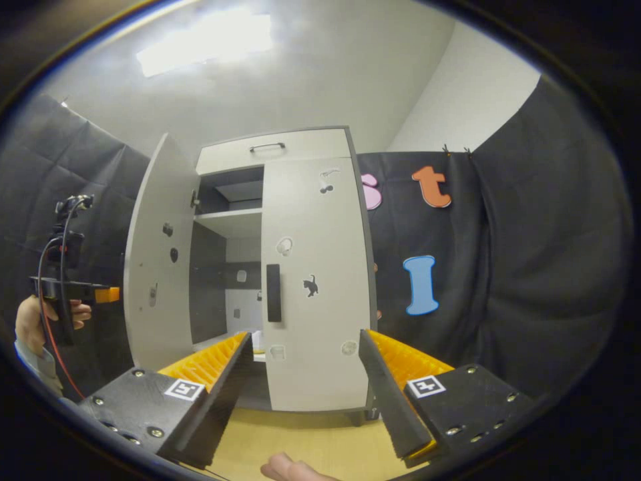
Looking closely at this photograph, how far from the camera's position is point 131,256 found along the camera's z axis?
0.309m

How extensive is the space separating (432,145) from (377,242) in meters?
1.276

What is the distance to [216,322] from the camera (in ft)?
2.192

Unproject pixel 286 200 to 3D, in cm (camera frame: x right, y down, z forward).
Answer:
(-9.3, -12.6, 57.2)

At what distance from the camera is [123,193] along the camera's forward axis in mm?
871

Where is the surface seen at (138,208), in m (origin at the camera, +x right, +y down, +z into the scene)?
(-0.391, -0.083, 0.335)

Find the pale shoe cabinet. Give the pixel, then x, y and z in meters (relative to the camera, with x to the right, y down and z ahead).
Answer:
[277, 150], at (-0.139, -0.344, 0.652)

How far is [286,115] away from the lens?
1904mm

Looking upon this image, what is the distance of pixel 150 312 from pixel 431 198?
1282 mm

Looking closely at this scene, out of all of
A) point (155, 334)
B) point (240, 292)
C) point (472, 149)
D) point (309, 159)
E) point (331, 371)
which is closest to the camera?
point (155, 334)

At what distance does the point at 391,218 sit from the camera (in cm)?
106.0

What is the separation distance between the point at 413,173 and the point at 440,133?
2.638 ft

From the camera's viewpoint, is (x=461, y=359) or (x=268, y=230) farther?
(x=461, y=359)

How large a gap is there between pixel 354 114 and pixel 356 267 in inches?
87.20

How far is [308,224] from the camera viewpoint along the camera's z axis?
1.791ft

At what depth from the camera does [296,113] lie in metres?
1.881

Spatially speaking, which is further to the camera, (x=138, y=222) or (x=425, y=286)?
(x=425, y=286)

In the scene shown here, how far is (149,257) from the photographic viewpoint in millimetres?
368
